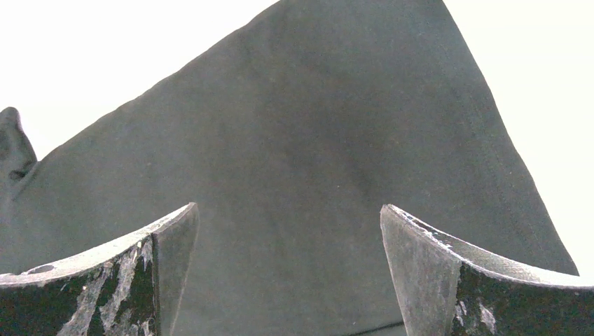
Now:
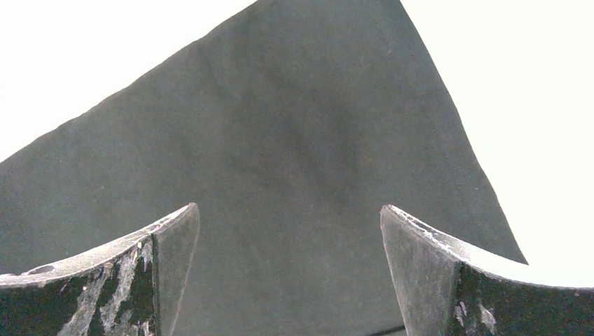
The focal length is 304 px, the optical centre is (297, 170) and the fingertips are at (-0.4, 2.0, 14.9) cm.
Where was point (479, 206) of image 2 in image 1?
[514, 192]
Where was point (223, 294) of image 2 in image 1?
[249, 270]
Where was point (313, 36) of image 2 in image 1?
[345, 22]
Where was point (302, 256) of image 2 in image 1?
[327, 236]
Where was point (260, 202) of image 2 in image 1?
[288, 181]
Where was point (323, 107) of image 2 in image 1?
[353, 90]
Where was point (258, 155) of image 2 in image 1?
[288, 136]
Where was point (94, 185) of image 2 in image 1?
[142, 161]
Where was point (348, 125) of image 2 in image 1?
[376, 108]
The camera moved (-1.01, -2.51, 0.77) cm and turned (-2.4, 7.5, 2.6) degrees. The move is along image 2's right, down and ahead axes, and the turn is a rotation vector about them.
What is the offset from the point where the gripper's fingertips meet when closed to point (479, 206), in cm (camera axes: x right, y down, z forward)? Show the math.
Match in image 1: (514, 192)
Lens distortion: small
With the camera's turn undone = (514, 192) rotated by (2.4, -7.5, -2.6) degrees = (459, 170)
Parallax in y = 170 - 206 = -36 px
Pixels from centre = 170 - 170 = 0 px
Depth = (focal length * move down - pixels from centre * move ahead) / parallax = (304 * (-2.51) - 0 * 0.77) / (-36) = (-763.04 - 0) / (-36) = -763.04 / (-36) = 21.2 cm
Right of the camera: about 12.9 cm
Down from the camera: about 2.5 cm
Offset = (right, down, depth) - fingertips = (12.9, 2.5, 21.2) - (-0.4, 2.0, 14.9) = (13.3, 0.5, 6.3) cm
If I closed now, would that point be between the fingertips? no
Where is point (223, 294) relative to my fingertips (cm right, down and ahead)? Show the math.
Match in image 1: (249, 270)
Lens distortion: small
With the camera's turn undone = (249, 270) rotated by (2.4, -7.5, -2.6) degrees = (212, 262)
Parallax in y = 262 - 294 = -32 px
Pixels from centre = 262 - 170 = 92 px
Depth = (focal length * move down - pixels from centre * move ahead) / parallax = (304 * (-2.51) - 92 * 0.77) / (-32) = (-763.04 - 70.84) / (-32) = -833.88 / (-32) = 26.1 cm
Right of the camera: about -6.4 cm
Down from the camera: about 10.8 cm
Offset = (right, down, depth) - fingertips = (-6.4, 10.8, 26.1) - (-0.4, 2.0, 14.9) = (-6.0, 8.8, 11.2) cm
If I closed now, would that point be between the fingertips? no
